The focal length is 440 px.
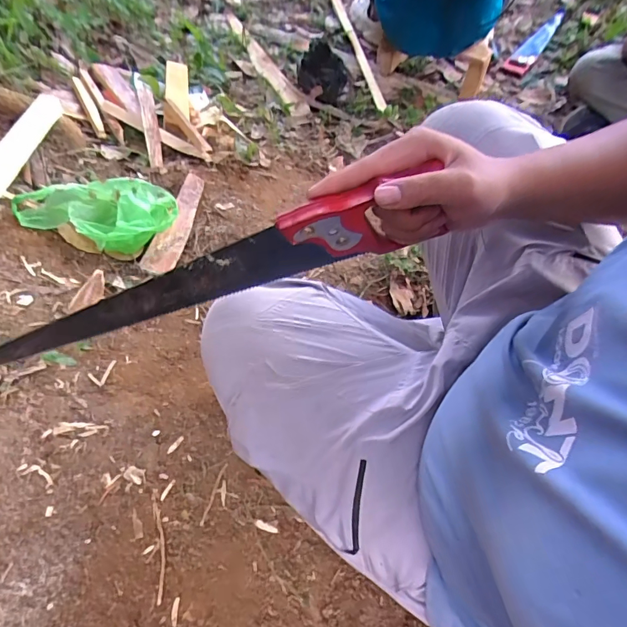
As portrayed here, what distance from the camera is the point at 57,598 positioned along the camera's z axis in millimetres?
431

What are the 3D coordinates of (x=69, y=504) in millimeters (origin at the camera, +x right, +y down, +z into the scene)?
(-263, 205, 472)

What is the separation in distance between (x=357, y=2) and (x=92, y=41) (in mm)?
1005

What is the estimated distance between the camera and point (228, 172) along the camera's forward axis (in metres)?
1.020

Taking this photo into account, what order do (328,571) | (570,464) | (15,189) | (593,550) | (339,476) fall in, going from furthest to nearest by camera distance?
(15,189)
(328,571)
(339,476)
(570,464)
(593,550)

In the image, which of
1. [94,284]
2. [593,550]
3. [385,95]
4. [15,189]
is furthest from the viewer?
[385,95]

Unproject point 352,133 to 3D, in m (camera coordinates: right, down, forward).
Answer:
(0.117, -0.537, 1.307)

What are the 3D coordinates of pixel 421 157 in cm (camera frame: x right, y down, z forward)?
(8.4, -12.1, 34.0)

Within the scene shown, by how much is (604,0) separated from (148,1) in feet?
5.738

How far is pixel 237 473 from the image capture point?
0.532 meters

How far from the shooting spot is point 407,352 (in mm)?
521

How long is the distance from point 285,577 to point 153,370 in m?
0.320

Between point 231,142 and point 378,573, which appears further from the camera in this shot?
point 231,142

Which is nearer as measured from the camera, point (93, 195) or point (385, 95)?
point (93, 195)

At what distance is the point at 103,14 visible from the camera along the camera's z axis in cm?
140.4

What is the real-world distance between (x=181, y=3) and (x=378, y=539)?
2.016 metres

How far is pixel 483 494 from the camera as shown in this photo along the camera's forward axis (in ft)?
1.033

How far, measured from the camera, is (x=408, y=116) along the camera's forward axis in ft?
4.533

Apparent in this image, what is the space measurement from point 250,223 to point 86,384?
47.1cm

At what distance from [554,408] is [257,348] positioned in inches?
11.03

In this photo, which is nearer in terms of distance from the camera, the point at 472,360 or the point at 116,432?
the point at 472,360

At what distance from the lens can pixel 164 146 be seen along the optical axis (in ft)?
3.305

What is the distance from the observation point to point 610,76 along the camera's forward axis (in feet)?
4.268
